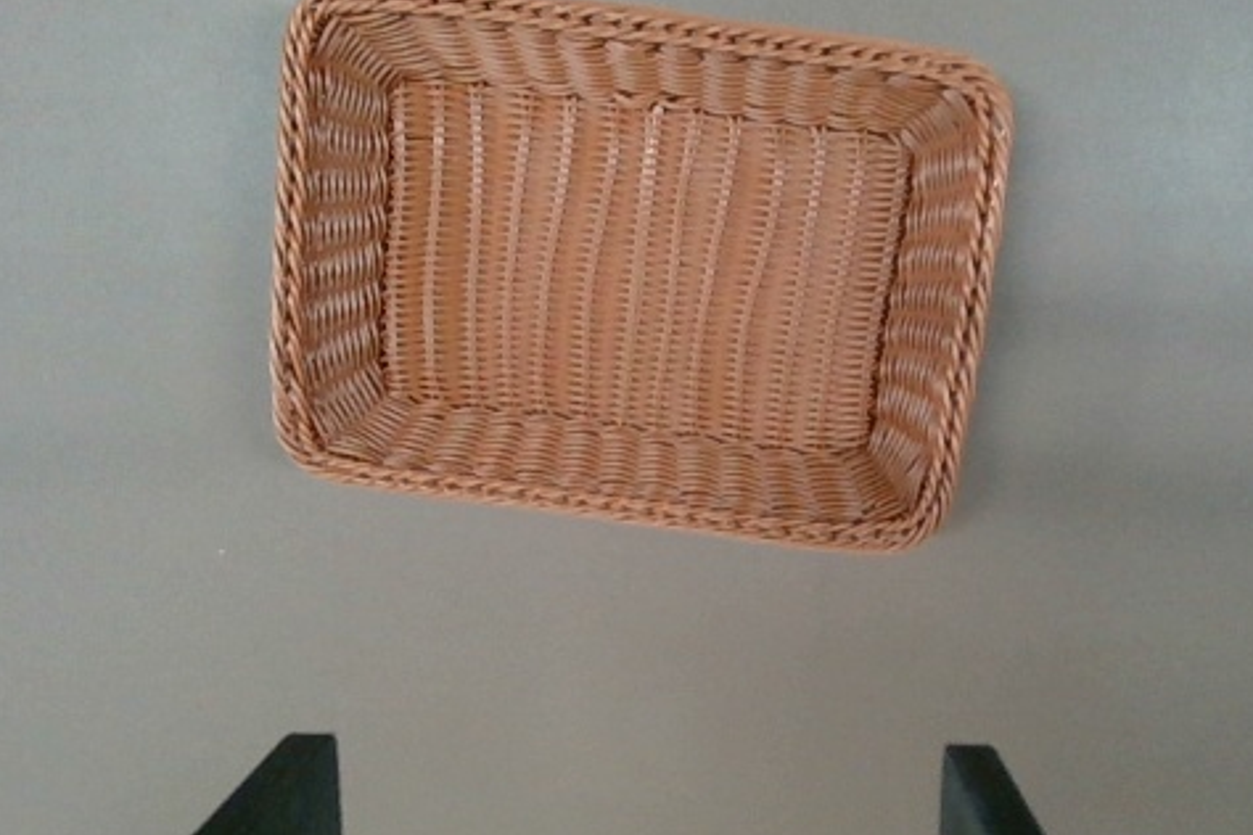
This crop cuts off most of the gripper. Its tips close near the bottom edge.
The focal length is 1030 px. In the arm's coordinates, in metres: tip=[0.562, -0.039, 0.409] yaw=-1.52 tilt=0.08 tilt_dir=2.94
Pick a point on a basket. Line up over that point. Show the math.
Basket: pixel (329, 217)
Where the gripper would land: (703, 403)
Offset right in the picture ≈ -0.184 m
Offset up in the picture ≈ 0.102 m
Picture right, in the arm's axes = (cos(yaw), sin(yaw)) = (cos(-1.52), sin(-1.52)) = (0.051, -0.999)
Picture up, in the arm's axes = (-sin(yaw), cos(yaw)) = (0.999, 0.051)
Move = offset right × picture right + offset up × picture up = -0.184 × (0.051, -0.999) + 0.102 × (0.999, 0.051) = (0.093, 0.189) m
Target = tip + move = (0.562, -0.039) + (0.093, 0.189) = (0.655, 0.150) m
Distance to move = √(0.093² + 0.189²) = 0.211 m
Already lined up (within 0.02 m)? 0.211 ≥ 0.02, so no
